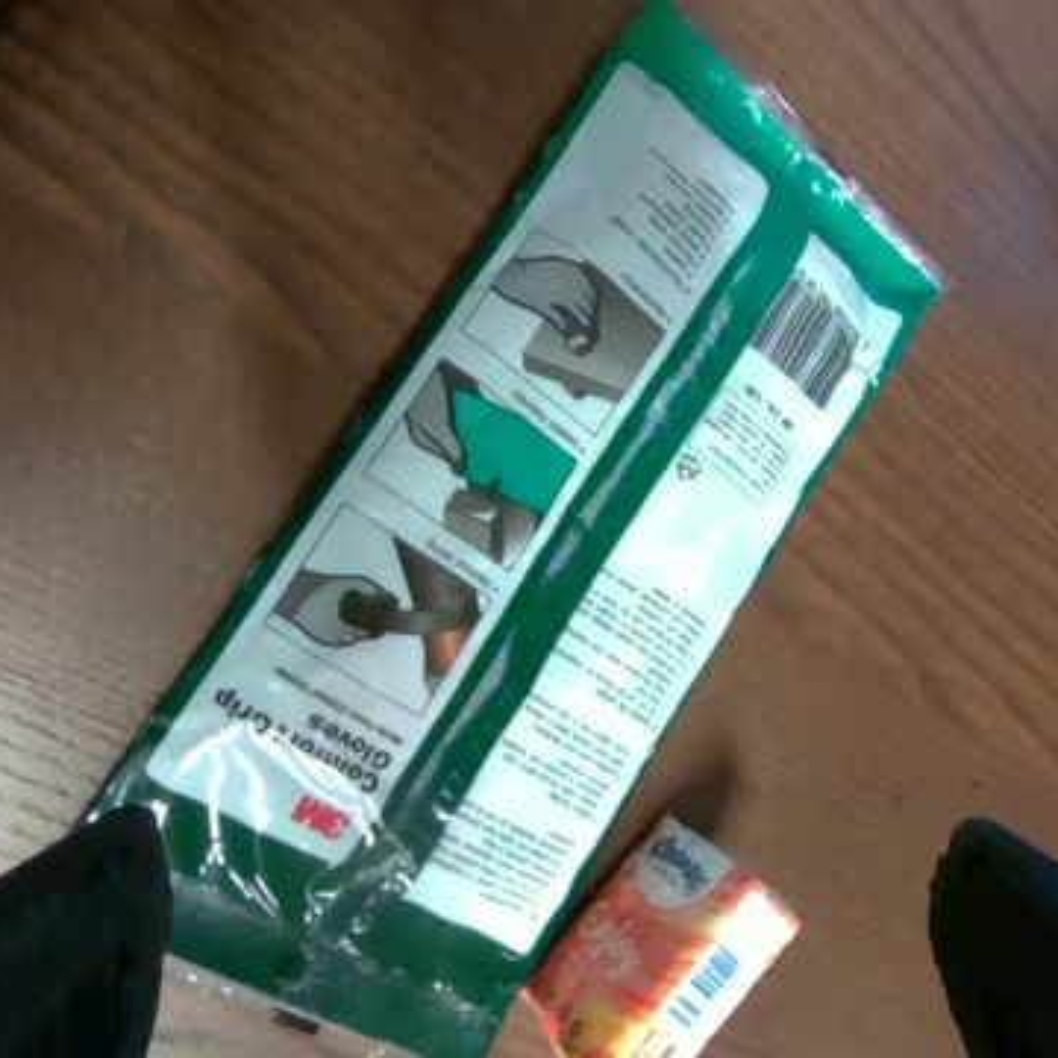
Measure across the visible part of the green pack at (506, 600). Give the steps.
Actual size: about 30.3 cm
Endpoints: (250, 985), (811, 144)
Apparent size = sqrt((811 - 250)^2 + (985 - 144)^2) = 1011 px
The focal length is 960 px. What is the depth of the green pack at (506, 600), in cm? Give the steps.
Depth = focal length * actual size / apparent size = 960 * 30.3 / 1011 = 28.8 cm
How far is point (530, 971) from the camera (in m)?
0.297
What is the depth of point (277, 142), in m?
0.254
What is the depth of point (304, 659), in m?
0.254
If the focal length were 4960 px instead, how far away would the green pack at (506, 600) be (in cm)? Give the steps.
Depth = focal length * actual size / apparent size = 4960 * 30.3 / 1011 = 148.7 cm
